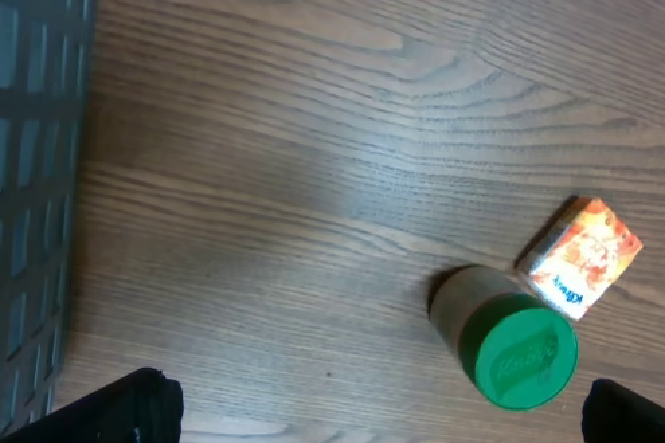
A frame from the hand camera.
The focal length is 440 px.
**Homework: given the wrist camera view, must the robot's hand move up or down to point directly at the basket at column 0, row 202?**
Should be up.

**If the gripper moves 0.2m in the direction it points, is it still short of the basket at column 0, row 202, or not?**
No.

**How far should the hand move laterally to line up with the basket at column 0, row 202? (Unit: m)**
Just about 0.135m to the left.

